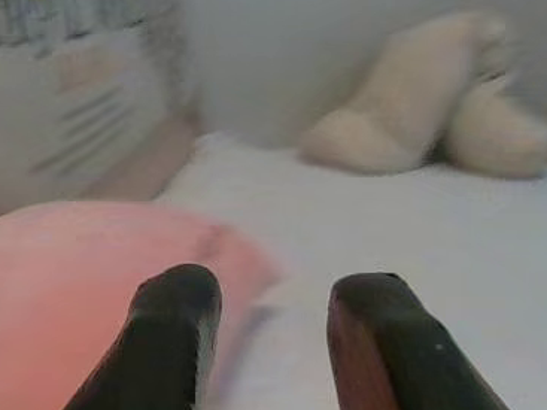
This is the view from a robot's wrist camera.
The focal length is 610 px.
the surface at (6, 21) distance from viewpoint ... 0.601m
the surface at (6, 21)–the surface at (431, 357) distance ... 0.634m
nearest pick (the surface at (489, 203), the surface at (431, 357)) ... the surface at (431, 357)
camera depth of the surface at (3, 134) ... 0.575m
camera depth of the surface at (409, 298) ... 0.088m
measured distance the surface at (3, 134) to the surface at (409, 298) ... 0.568m
